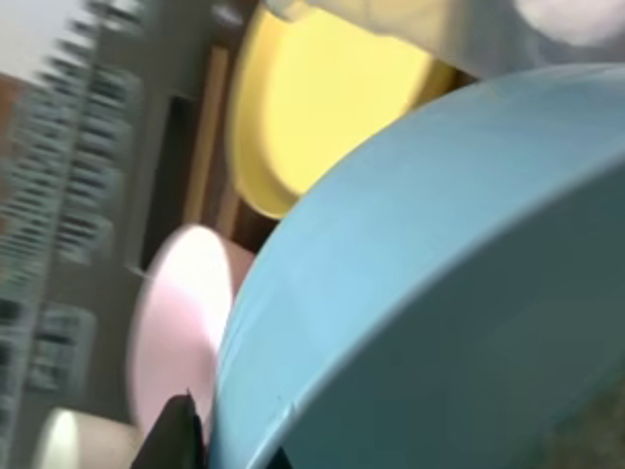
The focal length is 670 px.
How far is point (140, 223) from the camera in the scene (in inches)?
19.62

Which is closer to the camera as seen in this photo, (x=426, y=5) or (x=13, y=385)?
(x=426, y=5)

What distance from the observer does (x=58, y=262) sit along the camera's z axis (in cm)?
46.2

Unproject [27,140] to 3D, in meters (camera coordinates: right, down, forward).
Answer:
(-0.411, -0.135, 0.908)

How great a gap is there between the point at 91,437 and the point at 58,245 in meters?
0.165

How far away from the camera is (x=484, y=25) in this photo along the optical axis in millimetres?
197

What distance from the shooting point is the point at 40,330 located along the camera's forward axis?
449mm

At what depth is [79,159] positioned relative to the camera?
0.480 metres

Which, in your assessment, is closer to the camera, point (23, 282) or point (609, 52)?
point (609, 52)

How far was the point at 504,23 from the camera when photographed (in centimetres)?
19.5

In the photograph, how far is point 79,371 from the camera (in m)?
0.458

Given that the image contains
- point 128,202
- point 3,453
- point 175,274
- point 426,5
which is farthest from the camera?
point 128,202

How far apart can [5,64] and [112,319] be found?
749mm

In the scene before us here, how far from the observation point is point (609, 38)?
7.80 inches

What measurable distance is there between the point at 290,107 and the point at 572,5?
233mm

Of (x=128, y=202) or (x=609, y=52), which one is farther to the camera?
(x=128, y=202)

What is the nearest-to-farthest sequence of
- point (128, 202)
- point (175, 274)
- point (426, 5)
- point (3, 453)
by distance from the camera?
1. point (426, 5)
2. point (175, 274)
3. point (3, 453)
4. point (128, 202)

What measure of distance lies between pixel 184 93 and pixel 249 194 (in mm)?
191

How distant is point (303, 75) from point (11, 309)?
2.132 ft

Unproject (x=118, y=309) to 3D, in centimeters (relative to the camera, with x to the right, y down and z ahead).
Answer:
(-14.4, 5.6, 48.0)

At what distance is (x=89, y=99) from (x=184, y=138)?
0.081 m

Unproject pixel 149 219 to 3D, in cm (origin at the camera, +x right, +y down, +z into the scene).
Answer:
(-12.6, -1.2, 50.2)

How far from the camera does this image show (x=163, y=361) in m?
0.393
